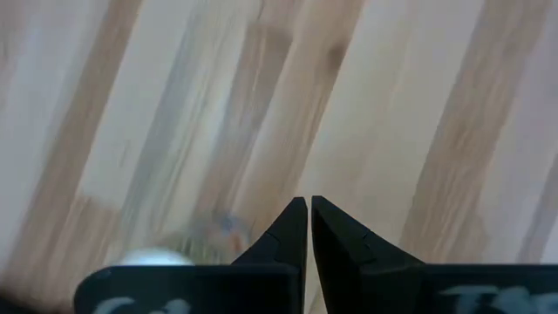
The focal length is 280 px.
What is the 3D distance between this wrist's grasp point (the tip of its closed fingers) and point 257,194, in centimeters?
13.0

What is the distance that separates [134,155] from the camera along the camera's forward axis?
0.794 feet

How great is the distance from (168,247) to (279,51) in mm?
190

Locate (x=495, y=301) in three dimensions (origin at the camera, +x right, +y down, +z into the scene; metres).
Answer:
(0.028, 0.018, 0.036)

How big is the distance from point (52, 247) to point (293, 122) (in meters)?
0.235

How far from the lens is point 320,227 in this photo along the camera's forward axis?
0.088m

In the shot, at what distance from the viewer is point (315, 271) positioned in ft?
0.760

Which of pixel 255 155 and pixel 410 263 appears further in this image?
pixel 255 155

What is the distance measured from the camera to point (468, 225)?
0.225 meters

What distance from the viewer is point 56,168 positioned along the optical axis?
0.245 metres

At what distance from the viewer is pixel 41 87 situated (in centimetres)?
24.8

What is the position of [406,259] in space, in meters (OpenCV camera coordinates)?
(0.027, 0.021, 0.061)

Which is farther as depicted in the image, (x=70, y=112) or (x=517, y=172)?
(x=70, y=112)

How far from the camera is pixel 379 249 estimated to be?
6.5 cm

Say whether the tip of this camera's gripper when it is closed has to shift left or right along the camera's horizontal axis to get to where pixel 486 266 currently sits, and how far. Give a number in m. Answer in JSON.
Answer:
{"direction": "right", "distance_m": 0.016}

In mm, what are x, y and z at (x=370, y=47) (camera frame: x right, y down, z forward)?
(73, -93, 233)

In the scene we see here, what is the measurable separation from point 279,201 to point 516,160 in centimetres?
19.3

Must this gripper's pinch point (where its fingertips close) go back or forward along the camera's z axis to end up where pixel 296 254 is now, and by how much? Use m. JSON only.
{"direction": "back", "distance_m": 0.046}

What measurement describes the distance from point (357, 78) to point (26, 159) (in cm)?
29.6

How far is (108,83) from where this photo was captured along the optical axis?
0.245m

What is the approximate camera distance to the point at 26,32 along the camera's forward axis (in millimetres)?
250

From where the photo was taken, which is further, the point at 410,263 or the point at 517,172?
the point at 517,172

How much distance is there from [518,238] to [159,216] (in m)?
0.293

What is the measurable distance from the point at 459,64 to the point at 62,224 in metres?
0.362

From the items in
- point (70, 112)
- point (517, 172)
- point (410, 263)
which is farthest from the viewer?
point (70, 112)

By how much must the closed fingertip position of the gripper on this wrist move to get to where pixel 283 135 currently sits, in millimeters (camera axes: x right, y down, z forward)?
(-8, -39, 126)

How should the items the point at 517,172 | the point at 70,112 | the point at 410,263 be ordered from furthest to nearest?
the point at 70,112 → the point at 517,172 → the point at 410,263
